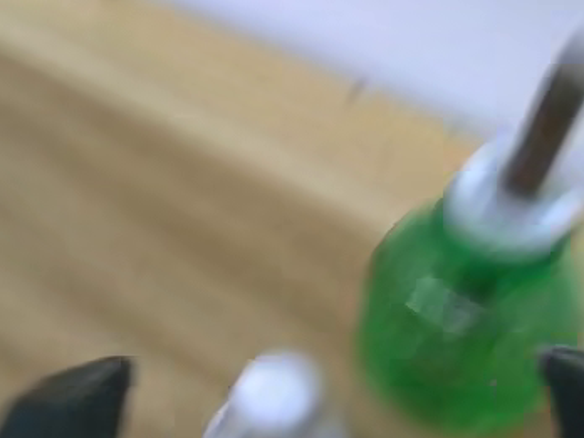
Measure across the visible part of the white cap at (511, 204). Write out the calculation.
True size ≈ 2.2 cm
Edge pixels: (460, 171), (563, 238)
Apparent size = √((563 - 460)² + (238 - 171)²) = 123 px
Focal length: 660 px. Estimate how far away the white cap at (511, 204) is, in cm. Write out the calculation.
Depth = focal length × true size / apparent size = 660 × 2.2 / 123 = 11.8 cm
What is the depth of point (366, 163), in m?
0.223
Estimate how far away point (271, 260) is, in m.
0.193
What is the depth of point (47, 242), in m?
0.194
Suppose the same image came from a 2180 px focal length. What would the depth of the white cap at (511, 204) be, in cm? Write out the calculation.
Depth = focal length × true size / apparent size = 2180 × 2.2 / 123 = 39.0 cm
